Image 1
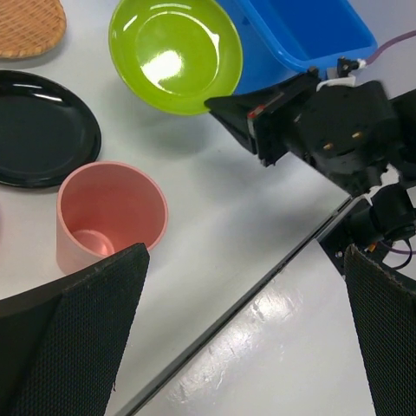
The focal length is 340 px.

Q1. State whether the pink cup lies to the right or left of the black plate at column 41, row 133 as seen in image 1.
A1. right

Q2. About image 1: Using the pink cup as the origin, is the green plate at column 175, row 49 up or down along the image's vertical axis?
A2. up

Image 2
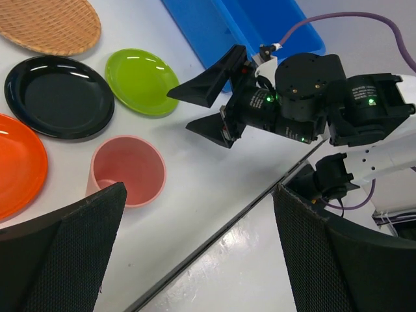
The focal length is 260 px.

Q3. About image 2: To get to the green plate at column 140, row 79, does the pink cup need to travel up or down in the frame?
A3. up

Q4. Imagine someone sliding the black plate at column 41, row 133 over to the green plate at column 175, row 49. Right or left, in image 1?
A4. right

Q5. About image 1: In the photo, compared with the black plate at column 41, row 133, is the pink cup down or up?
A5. down

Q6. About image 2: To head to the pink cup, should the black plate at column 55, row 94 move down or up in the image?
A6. down

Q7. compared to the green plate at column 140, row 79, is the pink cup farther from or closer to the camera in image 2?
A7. closer

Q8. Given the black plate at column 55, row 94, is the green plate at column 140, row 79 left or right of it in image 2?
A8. right

